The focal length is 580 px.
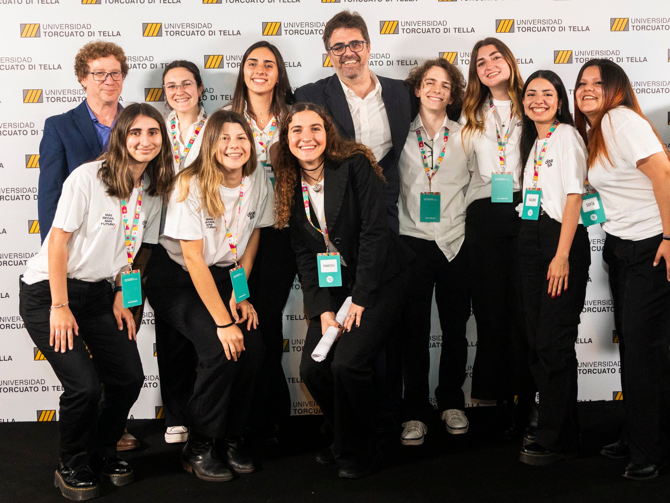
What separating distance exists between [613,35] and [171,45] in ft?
8.92

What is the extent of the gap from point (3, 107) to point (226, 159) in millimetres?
1819

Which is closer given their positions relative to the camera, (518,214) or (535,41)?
(518,214)

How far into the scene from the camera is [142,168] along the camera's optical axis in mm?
2699

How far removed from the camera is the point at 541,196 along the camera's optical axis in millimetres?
2749

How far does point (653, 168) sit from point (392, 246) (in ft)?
3.87

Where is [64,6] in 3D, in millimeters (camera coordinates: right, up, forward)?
(-1623, 1474, 3496)

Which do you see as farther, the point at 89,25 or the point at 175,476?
the point at 89,25

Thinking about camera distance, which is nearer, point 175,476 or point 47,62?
point 175,476

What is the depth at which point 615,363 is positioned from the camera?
366 cm

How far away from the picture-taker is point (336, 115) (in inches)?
123

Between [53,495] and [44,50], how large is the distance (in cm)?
252

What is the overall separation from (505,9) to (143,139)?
233cm

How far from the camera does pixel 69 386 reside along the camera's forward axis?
97.6 inches

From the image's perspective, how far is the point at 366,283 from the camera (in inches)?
103

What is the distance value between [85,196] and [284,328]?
160 cm

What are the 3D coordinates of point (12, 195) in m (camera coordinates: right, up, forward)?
(-1.99, 0.34, 3.60)

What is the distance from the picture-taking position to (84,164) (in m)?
2.58

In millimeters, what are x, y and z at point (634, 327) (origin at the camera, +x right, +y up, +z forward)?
(1326, -338, 2520)

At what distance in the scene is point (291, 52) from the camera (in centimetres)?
354

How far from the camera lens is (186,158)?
10.1 feet
